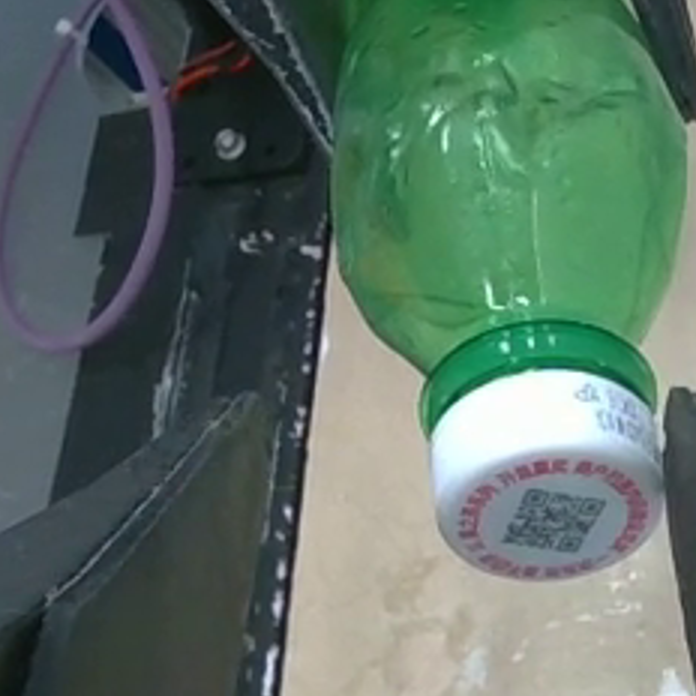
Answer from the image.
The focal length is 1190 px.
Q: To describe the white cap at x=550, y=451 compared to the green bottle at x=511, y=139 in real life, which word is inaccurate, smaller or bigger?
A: Bigger.
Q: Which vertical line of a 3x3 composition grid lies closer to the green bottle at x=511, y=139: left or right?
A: Right.
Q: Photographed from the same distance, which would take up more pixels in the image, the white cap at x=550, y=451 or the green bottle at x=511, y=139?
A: The green bottle.
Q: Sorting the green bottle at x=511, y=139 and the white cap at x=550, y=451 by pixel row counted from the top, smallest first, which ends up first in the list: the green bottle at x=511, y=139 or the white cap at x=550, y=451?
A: The green bottle.
